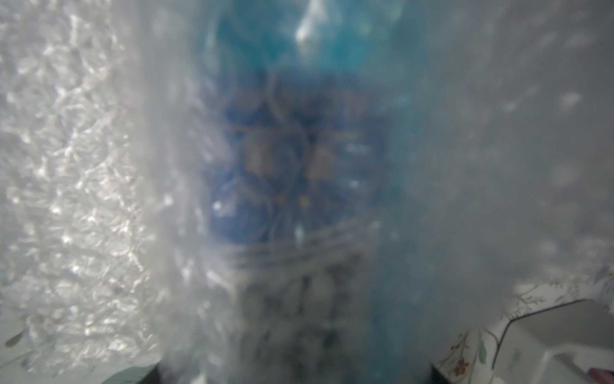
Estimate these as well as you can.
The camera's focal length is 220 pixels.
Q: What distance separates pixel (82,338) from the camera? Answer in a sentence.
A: Pixel (82,338) sits about 9.1 cm away.
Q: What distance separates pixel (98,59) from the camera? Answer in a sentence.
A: Pixel (98,59) sits about 7.1 cm away.
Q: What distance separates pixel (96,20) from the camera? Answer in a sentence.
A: Pixel (96,20) sits about 6.9 cm away.
